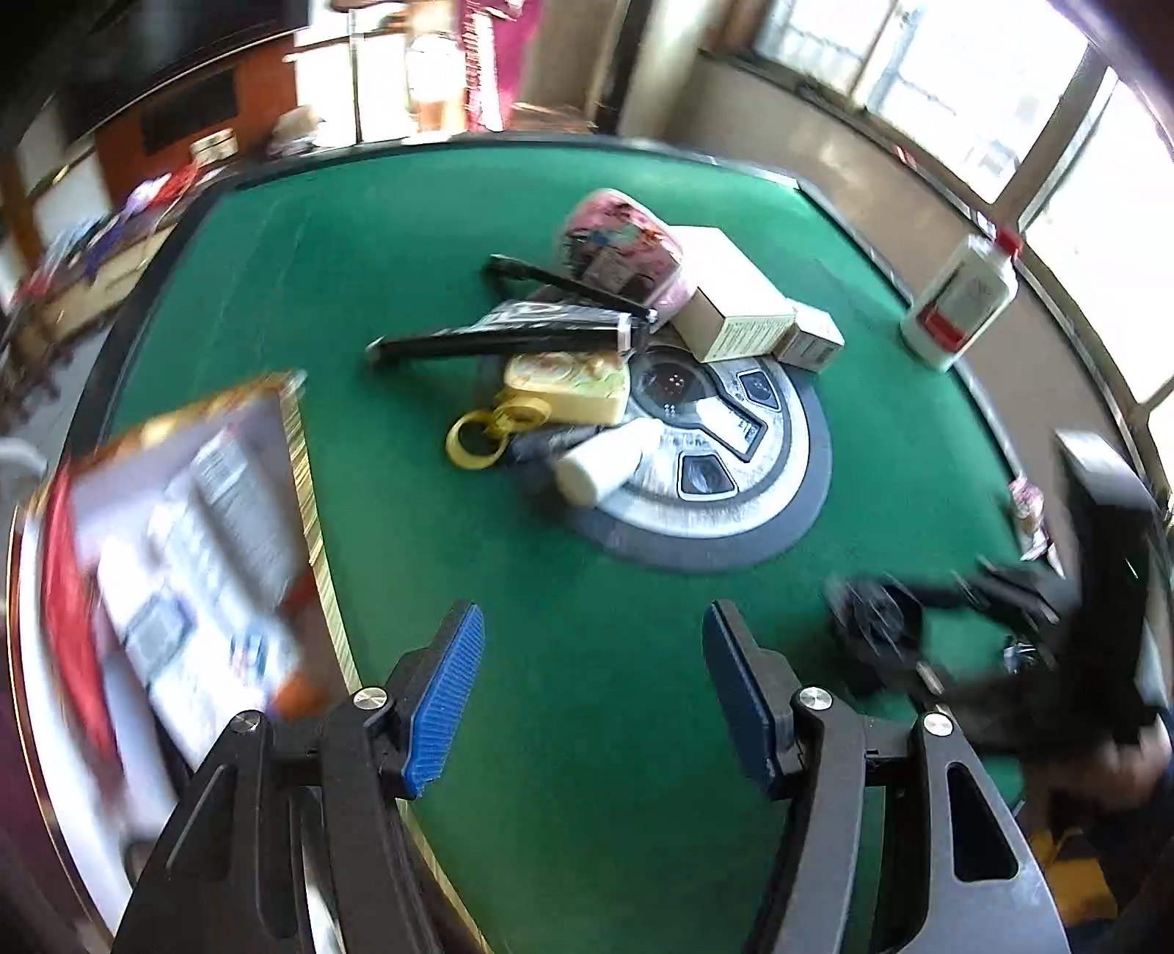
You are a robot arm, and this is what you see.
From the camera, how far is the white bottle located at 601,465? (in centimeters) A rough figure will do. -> 20 centimeters.
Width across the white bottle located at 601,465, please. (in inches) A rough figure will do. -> 1 inch.
